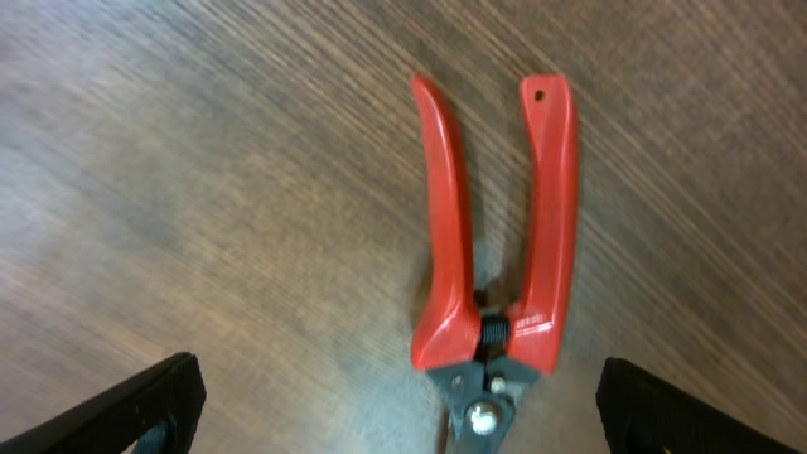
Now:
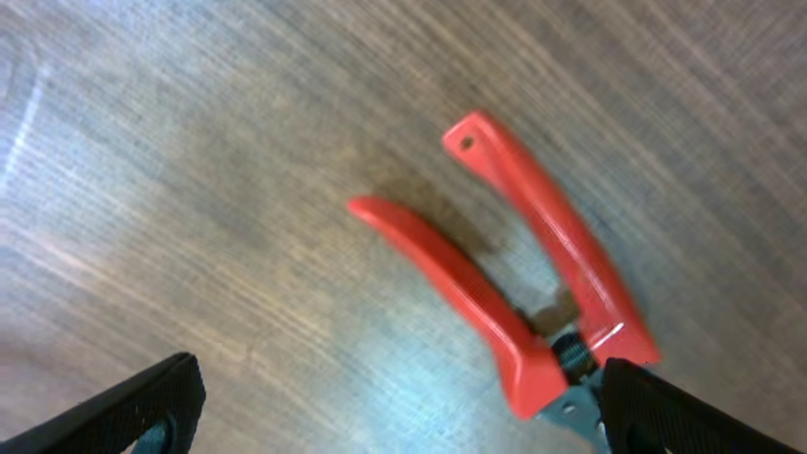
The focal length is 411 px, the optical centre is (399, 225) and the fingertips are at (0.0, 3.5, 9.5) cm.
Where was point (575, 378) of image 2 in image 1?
[484, 355]
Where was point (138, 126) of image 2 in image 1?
[49, 135]
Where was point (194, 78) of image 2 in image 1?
[106, 90]
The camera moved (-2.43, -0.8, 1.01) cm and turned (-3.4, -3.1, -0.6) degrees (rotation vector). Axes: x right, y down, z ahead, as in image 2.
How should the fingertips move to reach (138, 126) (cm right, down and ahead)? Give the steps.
In image 1: (49, 135)
Lens distortion: small
Without the rotation = (49, 135) rotated by (3.4, 3.1, 0.6) degrees = (82, 110)
Parallax in x = 82 - 138 = -56 px
Pixels from centre = 82 - 399 = -317 px
Depth = (focal length × move right - pixels from centre × move ahead) / parallax = (411 × (-2.43) - (-317) × 1.01) / (-56) = (-998.73 - (-320.17)) / (-56) = -678.56 / (-56) = 12.1 cm
Right of the camera = (x - centre x) × depth / focal length = (138 - 399) × 12.1 / 411 = -7.7 cm
Down from the camera = (y - centre y) × depth / focal length = (126 - 225) × 12.1 / 411 = -2.9 cm
Offset = (right, down, depth) - fingertips = (-7.7, -2.9, 12.1) - (0.0, 3.5, 9.5) = (-7.7, -6.4, 2.6) cm
Between the fingers? no
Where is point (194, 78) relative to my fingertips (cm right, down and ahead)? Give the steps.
In image 1: (106, 90)
Lens distortion: small
Without the rotation = (106, 90) rotated by (3.4, 3.1, 0.6) degrees = (134, 65)
Parallax in x = 134 - 194 = -60 px
Pixels from centre = 134 - 399 = -265 px
Depth = (focal length × move right - pixels from centre × move ahead) / parallax = (411 × (-2.43) - (-265) × 1.01) / (-60) = (-998.73 - (-267.65)) / (-60) = -731.08 / (-60) = 12.2 cm
Right of the camera = (x - centre x) × depth / focal length = (194 - 399) × 12.2 / 411 = -6.1 cm
Down from the camera = (y - centre y) × depth / focal length = (78 - 225) × 12.2 / 411 = -4.4 cm
Offset = (right, down, depth) - fingertips = (-6.1, -4.4, 12.2) - (0.0, 3.5, 9.5) = (-6.1, -7.9, 2.7) cm
Between the fingers? no
